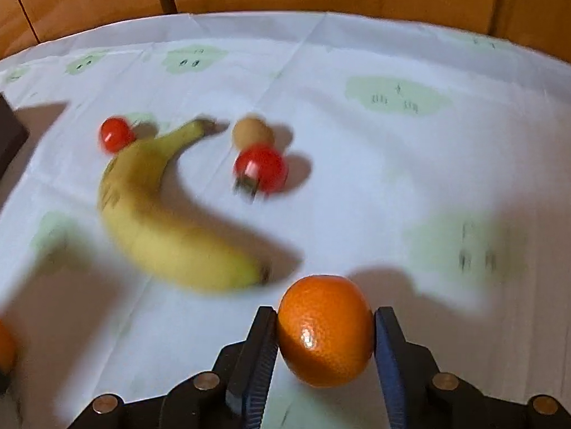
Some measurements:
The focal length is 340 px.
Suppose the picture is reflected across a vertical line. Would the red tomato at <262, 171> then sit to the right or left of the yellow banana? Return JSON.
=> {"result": "left"}
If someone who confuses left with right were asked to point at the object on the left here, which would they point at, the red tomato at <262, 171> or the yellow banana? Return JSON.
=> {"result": "the red tomato"}
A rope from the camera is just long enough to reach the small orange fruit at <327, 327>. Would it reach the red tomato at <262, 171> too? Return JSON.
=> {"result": "no"}
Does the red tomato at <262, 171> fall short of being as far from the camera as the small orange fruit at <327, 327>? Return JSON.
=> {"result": "no"}
